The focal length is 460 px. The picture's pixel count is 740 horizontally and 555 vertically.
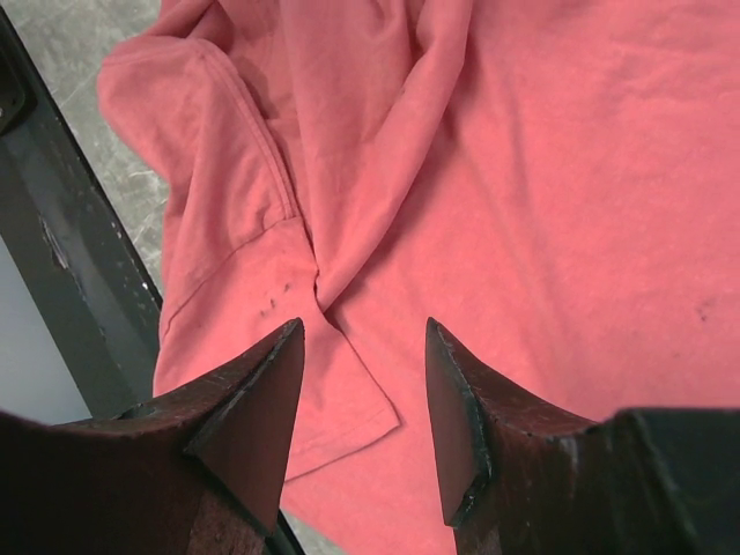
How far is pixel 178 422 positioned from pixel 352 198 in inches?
10.27

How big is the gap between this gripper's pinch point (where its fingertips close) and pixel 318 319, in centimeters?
18.0

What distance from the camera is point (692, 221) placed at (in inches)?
9.80

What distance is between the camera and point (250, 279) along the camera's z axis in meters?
0.34

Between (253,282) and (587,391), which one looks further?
(253,282)

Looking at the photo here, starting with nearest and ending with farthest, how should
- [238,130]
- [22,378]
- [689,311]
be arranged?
[689,311], [238,130], [22,378]

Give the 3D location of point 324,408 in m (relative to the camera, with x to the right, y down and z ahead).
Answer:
(-0.039, 0.095, 0.325)

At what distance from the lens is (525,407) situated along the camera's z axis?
7.9 cm

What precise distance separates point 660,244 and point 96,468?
0.28m

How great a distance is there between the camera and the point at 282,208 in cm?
33.5

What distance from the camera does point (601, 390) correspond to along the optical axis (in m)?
0.27

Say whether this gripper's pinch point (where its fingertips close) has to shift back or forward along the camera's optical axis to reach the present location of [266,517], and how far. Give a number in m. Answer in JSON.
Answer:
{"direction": "back", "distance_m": 0.047}

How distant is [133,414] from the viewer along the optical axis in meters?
0.08

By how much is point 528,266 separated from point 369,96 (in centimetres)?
15.6

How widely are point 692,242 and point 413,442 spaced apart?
8.11 inches

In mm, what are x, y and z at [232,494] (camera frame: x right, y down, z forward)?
(-26, 39, 79)

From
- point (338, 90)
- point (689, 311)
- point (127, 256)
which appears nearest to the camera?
point (689, 311)

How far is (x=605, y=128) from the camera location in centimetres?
26.3

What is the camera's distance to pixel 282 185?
331mm

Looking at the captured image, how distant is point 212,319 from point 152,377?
0.08 meters

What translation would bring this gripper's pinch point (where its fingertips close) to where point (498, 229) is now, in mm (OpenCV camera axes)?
(80, -47, 134)

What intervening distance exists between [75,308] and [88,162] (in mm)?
131

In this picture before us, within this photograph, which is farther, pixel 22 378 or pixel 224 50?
pixel 22 378

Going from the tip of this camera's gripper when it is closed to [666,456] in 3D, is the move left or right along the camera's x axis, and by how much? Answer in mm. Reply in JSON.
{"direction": "right", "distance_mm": 25}

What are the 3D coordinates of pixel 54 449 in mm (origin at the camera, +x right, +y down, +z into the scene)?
(-30, 16, 41)

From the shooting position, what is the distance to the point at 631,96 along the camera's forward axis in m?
0.26

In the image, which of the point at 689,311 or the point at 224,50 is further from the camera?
the point at 224,50
